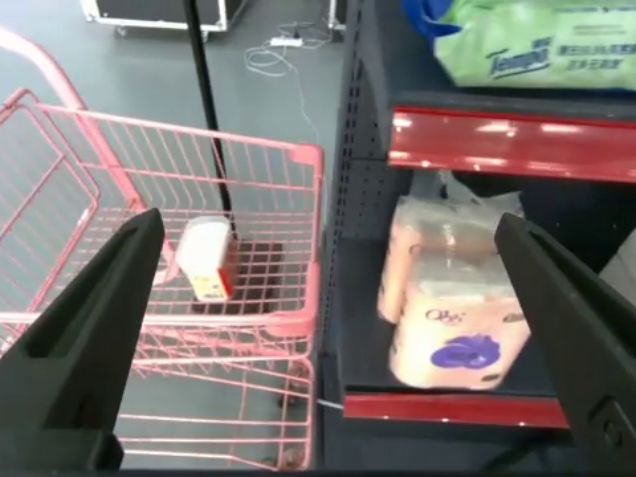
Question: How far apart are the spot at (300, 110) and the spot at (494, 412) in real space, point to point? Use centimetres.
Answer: 158.8 centimetres

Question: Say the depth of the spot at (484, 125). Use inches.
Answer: 11.8 inches or so.

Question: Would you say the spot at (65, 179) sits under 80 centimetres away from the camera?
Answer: no

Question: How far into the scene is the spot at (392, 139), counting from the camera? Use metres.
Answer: 0.302 metres from the camera.

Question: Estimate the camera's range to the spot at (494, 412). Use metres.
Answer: Close to 0.601 metres.

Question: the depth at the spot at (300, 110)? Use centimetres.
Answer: I'd estimate 193.7 centimetres.

